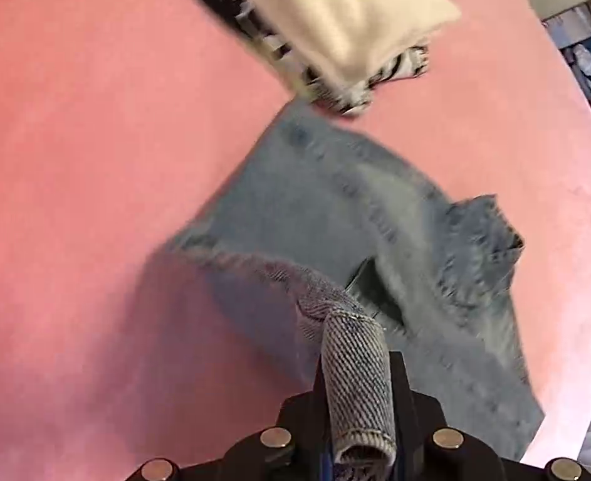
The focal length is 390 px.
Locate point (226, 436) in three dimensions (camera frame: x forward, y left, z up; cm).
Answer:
(31.6, 6.8, -17.5)

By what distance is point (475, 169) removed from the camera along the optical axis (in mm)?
580

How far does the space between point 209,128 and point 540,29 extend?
129.0cm

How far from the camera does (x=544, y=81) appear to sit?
88.3cm

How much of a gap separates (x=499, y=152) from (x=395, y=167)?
0.30m

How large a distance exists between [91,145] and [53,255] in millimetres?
104

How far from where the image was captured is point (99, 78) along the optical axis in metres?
0.33

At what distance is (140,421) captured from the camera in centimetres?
28.5

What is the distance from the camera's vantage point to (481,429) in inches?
18.38

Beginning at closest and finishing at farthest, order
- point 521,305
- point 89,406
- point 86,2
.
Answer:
1. point 89,406
2. point 86,2
3. point 521,305

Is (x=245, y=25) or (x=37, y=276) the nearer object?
(x=37, y=276)

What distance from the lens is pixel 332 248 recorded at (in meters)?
0.41

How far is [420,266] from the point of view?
46.2 centimetres

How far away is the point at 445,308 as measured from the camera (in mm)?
473

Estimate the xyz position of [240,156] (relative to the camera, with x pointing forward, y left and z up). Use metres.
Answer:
(0.386, 0.057, 0.085)

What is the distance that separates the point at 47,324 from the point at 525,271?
696 mm

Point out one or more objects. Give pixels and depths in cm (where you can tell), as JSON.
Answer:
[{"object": "light blue denim shirt", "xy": [356, 217], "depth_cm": 42.9}, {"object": "pink bed", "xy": [11, 154]}]
